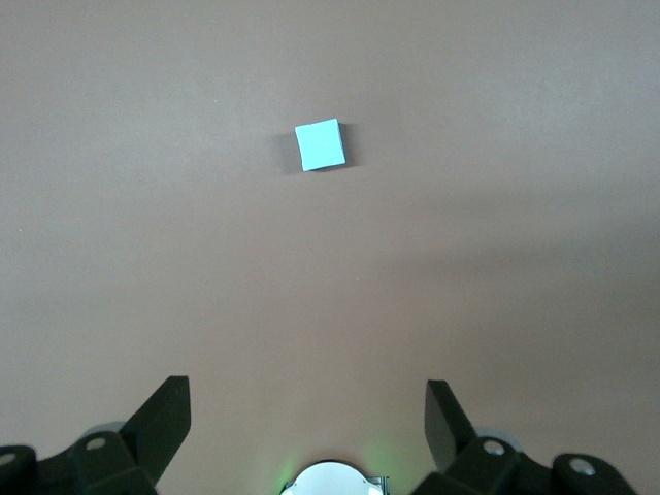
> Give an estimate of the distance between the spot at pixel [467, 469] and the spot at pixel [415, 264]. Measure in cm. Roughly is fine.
53 centimetres
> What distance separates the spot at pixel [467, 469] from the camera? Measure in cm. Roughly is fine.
10 centimetres
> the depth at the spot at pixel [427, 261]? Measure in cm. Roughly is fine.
62 centimetres
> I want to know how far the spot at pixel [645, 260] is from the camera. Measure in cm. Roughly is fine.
61 centimetres
